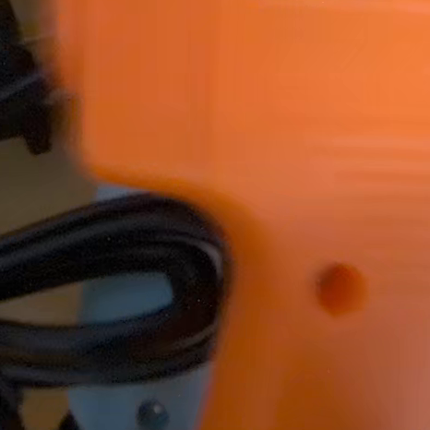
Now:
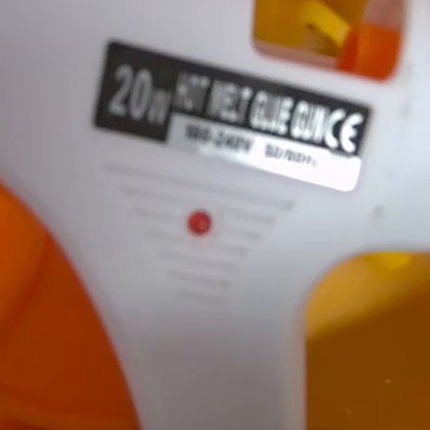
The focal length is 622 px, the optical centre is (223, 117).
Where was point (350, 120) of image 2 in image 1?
moved
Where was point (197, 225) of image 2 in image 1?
moved
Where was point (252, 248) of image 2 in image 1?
moved
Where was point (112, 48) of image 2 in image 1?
moved
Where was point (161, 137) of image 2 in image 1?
moved
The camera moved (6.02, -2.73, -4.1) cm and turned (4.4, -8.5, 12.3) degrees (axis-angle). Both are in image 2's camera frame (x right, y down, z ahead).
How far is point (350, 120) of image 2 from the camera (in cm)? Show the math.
Same point in image 1: it moved, so can't triangulate
Estimated depth ≈ 7.0 cm
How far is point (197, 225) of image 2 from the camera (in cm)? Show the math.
Same point in image 1: it moved, so can't triangulate
Estimated depth ≈ 7.0 cm
